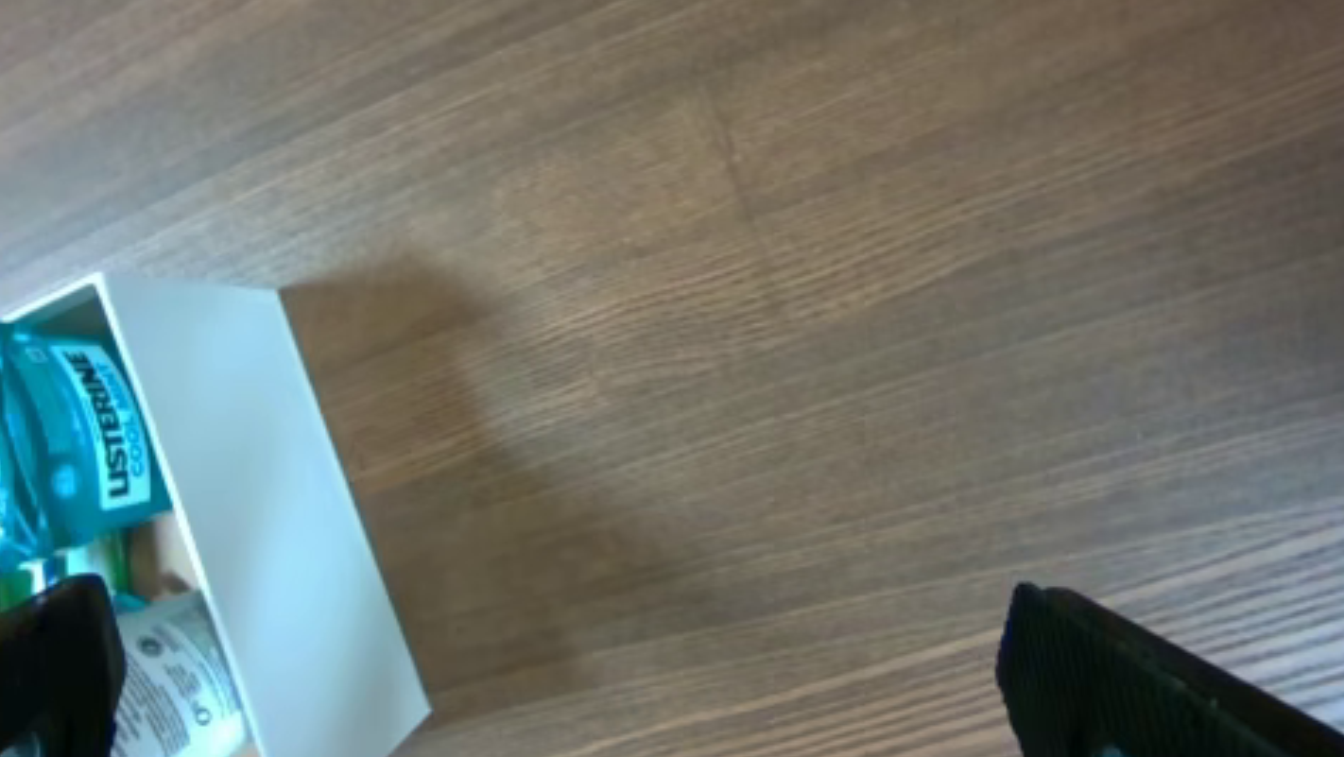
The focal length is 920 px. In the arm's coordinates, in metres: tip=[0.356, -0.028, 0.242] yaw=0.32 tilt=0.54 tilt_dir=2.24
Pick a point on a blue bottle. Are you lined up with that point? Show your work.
Blue bottle: pixel (4, 449)
Spot straight below the gripper: (724, 431)
Gap right in the image ≈ -0.196 m
Gap up in the image ≈ 0.000 m
Image right, in the arm's axes = (cos(yaw), sin(yaw)) = (cos(0.32), sin(0.32)) = (0.949, 0.315)
Image up, in the arm's axes = (-sin(yaw), cos(yaw)) = (-0.315, 0.949)
Move = gap right × image right + gap up × image up = -0.196 × (0.949, 0.315) + 0.000 × (-0.315, 0.949) = (-0.186, -0.062) m
New position = tip + move = (0.356, -0.028) + (-0.186, -0.062) = (0.170, -0.090) m
Distance to move = √((-0.186)² + (-0.062)²) = 0.196 m
Lined up (within 0.02 m)? 0.196 ≥ 0.02, so no
